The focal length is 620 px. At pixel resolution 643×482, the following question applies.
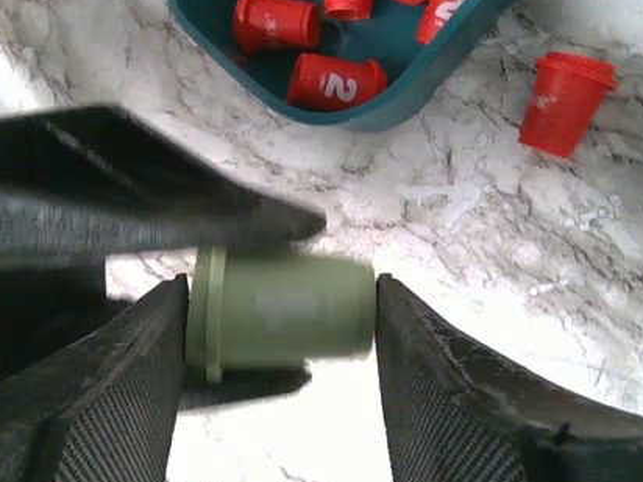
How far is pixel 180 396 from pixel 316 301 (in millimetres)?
39

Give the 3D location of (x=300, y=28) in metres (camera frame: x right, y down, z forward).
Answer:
(-0.011, -0.114, 0.324)

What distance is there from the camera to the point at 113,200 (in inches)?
5.57

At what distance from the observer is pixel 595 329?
0.923 ft

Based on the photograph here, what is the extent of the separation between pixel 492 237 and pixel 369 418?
11.1cm

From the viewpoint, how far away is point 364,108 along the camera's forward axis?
26.3 centimetres

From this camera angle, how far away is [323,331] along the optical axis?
0.14 m

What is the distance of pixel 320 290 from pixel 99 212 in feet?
0.17

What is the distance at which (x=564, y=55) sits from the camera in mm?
267

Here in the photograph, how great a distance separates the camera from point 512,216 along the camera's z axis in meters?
0.30

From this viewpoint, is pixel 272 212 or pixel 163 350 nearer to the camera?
pixel 163 350

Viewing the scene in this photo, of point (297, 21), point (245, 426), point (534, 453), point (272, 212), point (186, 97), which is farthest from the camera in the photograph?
point (186, 97)

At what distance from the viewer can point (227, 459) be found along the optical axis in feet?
1.15

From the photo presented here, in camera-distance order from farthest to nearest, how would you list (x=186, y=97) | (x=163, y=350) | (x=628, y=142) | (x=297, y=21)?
(x=186, y=97)
(x=297, y=21)
(x=628, y=142)
(x=163, y=350)

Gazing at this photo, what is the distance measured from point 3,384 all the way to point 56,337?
0.260ft

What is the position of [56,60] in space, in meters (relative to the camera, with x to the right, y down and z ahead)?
(-0.194, -0.132, 0.434)

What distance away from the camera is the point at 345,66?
30.2 cm

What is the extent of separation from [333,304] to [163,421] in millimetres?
43

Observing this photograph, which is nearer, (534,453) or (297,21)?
(534,453)

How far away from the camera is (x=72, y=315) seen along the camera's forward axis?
16.8 centimetres

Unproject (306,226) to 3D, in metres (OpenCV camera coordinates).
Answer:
(-0.004, -0.003, 0.145)

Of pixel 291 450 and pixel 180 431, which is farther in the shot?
pixel 180 431

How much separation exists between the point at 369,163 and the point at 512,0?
10.7cm
